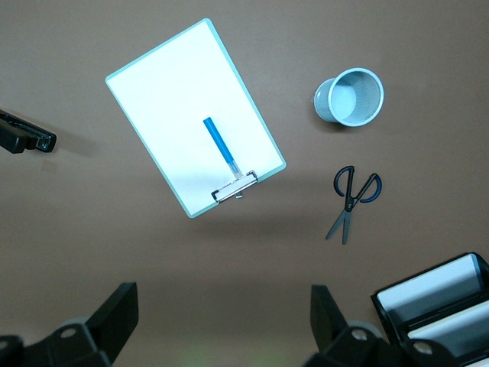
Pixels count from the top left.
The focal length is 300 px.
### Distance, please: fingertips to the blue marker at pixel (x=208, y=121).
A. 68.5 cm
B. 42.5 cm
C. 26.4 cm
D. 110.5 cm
B

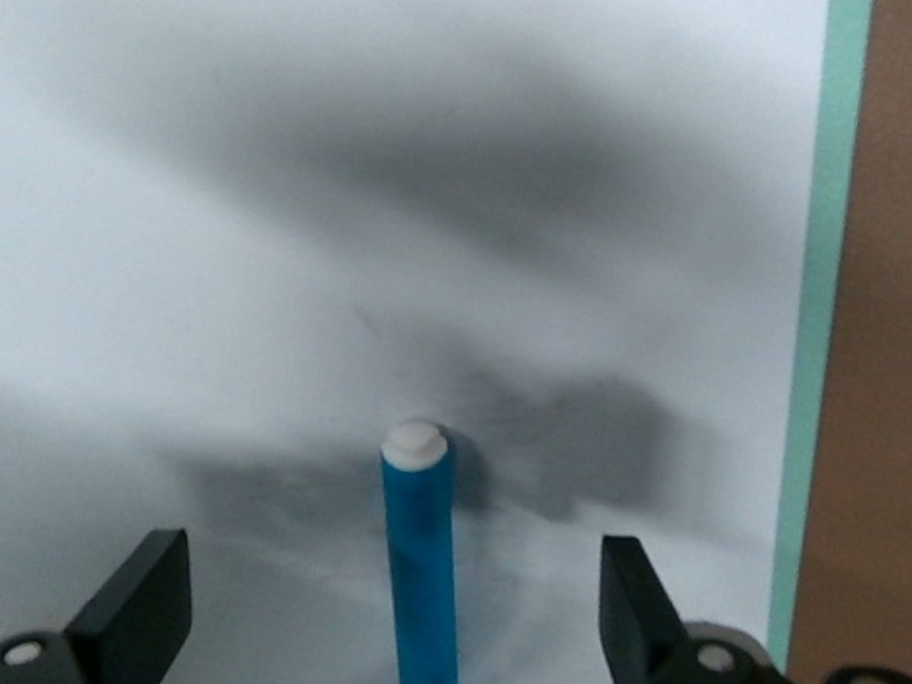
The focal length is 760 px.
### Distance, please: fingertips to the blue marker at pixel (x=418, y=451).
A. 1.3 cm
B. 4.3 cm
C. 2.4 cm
C

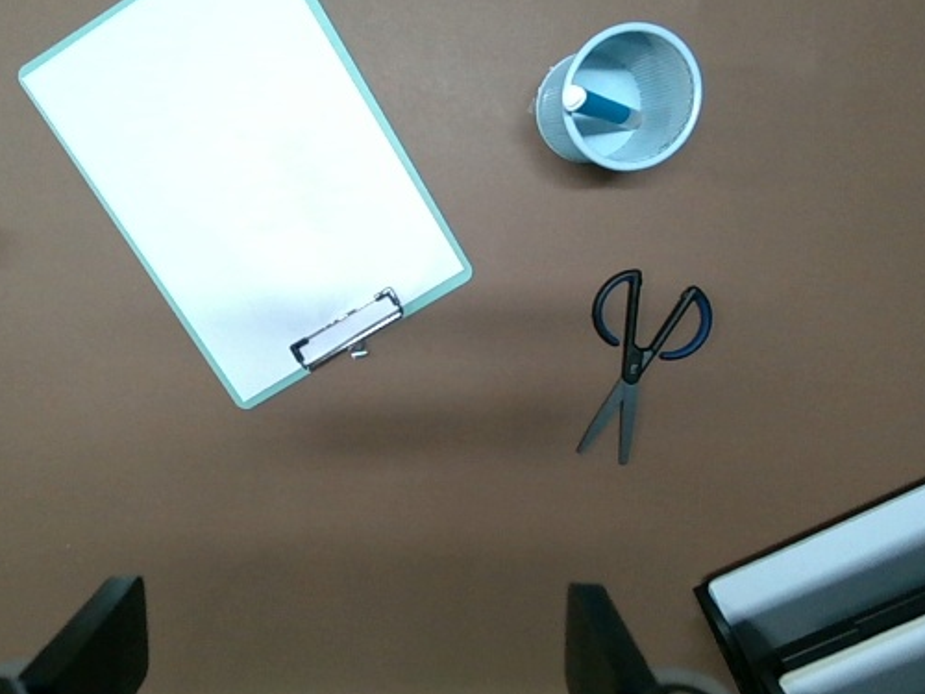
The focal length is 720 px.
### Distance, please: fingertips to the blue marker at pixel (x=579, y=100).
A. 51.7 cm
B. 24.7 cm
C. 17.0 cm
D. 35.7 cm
D

